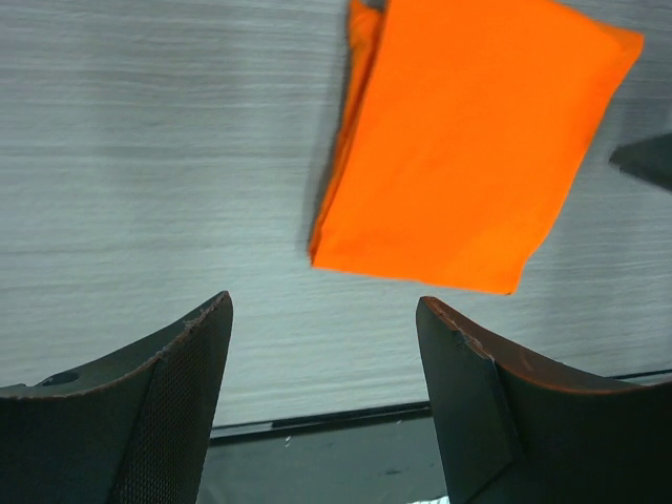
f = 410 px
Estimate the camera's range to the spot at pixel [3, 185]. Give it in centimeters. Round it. It's roughly 26 centimeters from the lens.
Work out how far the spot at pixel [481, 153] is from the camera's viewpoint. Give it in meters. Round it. 0.32 meters from the camera.
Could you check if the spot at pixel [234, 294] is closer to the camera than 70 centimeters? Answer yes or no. Yes.
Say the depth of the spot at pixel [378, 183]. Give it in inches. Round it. About 12 inches.
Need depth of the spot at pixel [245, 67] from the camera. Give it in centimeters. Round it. The spot at pixel [245, 67] sits about 27 centimeters away.
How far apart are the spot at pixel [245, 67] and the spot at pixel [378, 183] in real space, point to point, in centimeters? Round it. It's about 12 centimeters.
